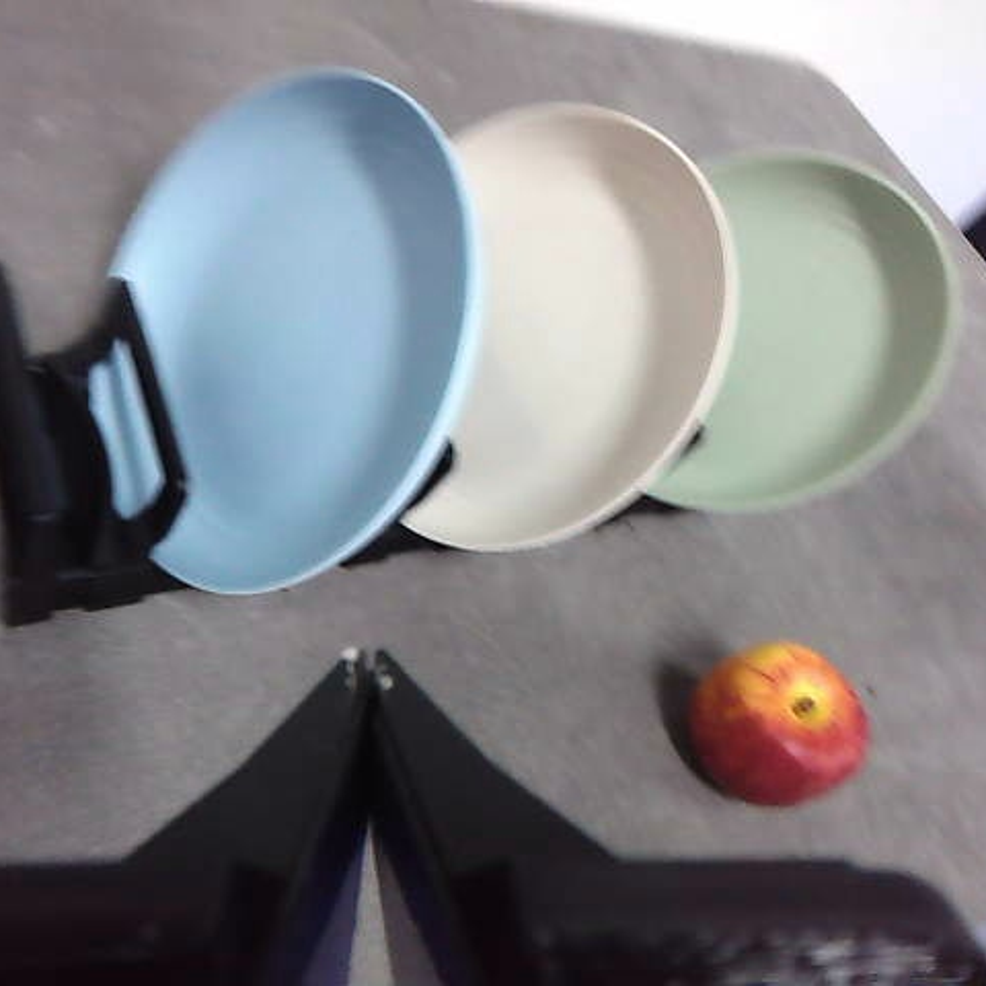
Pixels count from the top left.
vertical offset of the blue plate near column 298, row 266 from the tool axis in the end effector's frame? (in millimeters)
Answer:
25 millimeters up
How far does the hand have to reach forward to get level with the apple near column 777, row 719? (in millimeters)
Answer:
Roughly 241 millimeters
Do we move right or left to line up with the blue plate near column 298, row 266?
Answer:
Left
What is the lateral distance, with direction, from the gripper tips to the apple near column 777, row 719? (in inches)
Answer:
7.2 inches right
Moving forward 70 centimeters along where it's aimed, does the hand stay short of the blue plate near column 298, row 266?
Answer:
No
